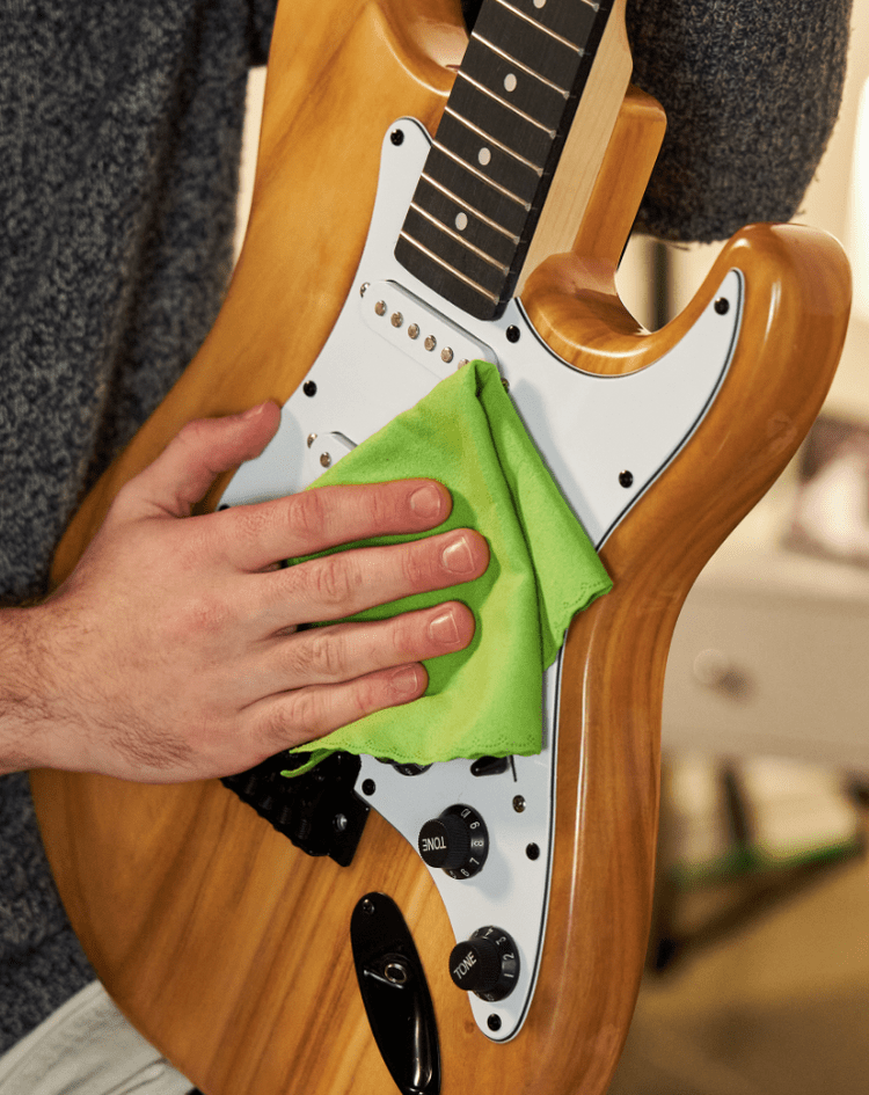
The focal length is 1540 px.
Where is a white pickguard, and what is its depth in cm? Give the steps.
Pixel: (576, 459)
Opposite edges: (409, 118), (513, 1036)
Size in the image = sqrt((513 - 409)^2 + (1036 - 118)^2) = 924 px
Actual size: about 30.8 cm
Depth = focal length * actual size / size in the image = 1540 * 30.8 / 924 = 51.3 cm
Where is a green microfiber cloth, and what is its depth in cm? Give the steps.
Pixel: (498, 598)
Opposite edges: (470, 758), (484, 362)
Size in the image = sqrt((484 - 470)^2 + (758 - 362)^2) = 396 px
Actual size: about 12.8 cm
Depth = focal length * actual size / size in the image = 1540 * 12.8 / 396 = 49.8 cm
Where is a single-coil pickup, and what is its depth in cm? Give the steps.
Pixel: (420, 329)
Opposite edges: (359, 292), (496, 363)
Size in the image = sqrt((496 - 359)^2 + (363 - 292)^2) = 154 px
Actual size: about 5.4 cm
Depth = focal length * actual size / size in the image = 1540 * 5.4 / 154 = 54.0 cm
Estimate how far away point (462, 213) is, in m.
0.52
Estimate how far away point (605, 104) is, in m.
0.50
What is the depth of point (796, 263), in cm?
45.1
